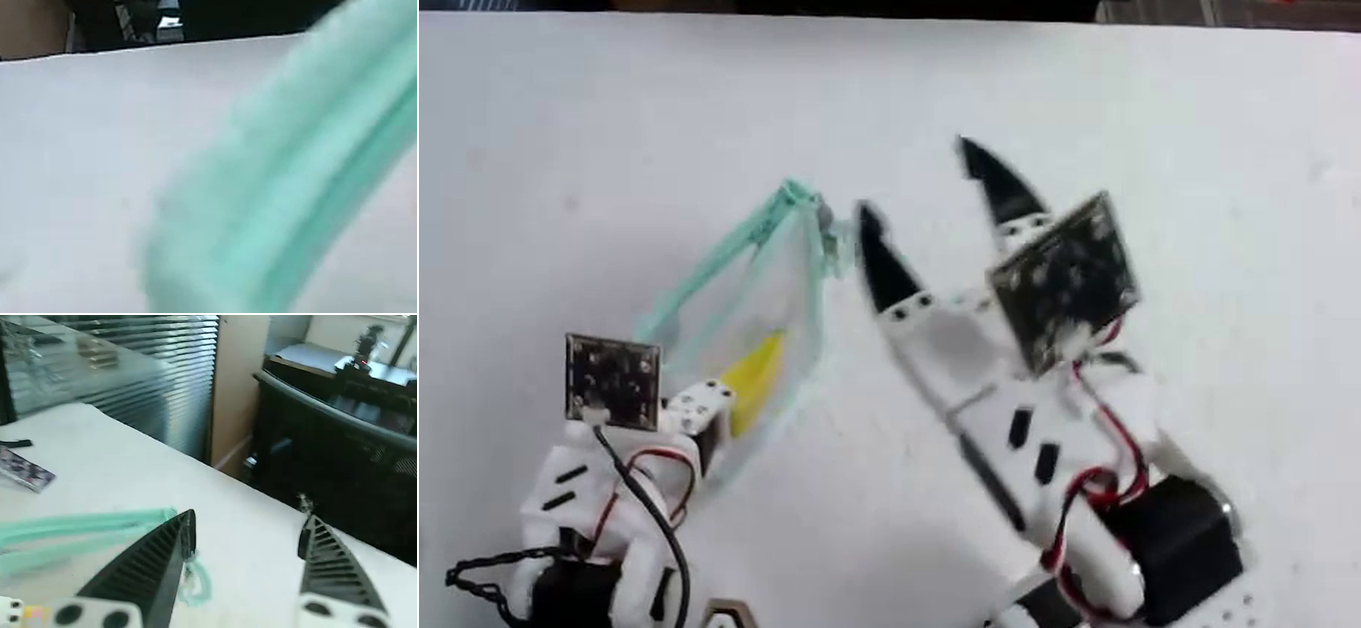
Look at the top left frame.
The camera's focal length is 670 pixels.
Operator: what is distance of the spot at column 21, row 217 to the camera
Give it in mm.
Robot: 384 mm.
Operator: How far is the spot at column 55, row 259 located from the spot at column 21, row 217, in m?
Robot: 0.042 m.
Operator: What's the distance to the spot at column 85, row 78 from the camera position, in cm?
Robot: 49.0 cm.
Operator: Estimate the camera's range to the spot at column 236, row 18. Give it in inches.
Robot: 25.6 in.
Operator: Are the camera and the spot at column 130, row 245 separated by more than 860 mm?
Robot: No.
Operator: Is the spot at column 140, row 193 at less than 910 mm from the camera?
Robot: Yes.
